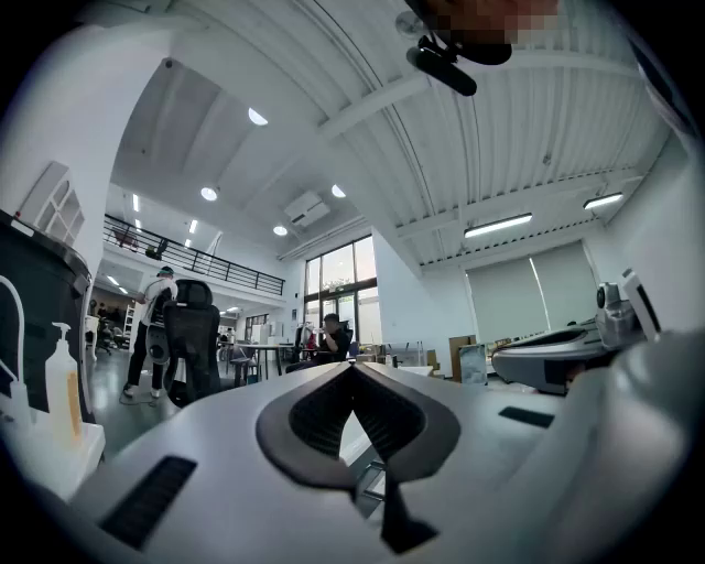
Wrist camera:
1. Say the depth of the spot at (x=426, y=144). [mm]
1306 millimeters
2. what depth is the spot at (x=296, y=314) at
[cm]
599.4 centimeters
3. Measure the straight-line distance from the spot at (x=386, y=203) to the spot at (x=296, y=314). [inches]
201.6 inches
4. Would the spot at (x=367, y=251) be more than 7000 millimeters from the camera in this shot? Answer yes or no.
no
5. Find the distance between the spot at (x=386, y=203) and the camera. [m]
2.111 meters
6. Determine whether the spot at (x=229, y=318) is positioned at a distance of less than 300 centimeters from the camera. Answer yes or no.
no
